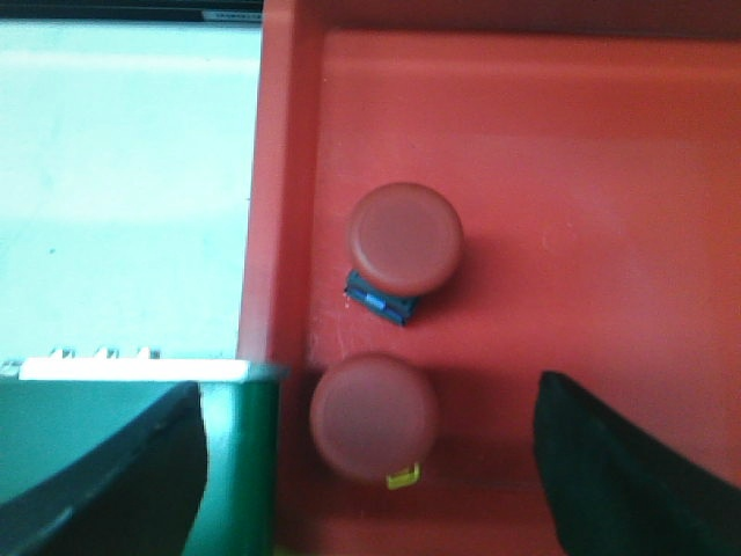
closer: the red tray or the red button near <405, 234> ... the red button
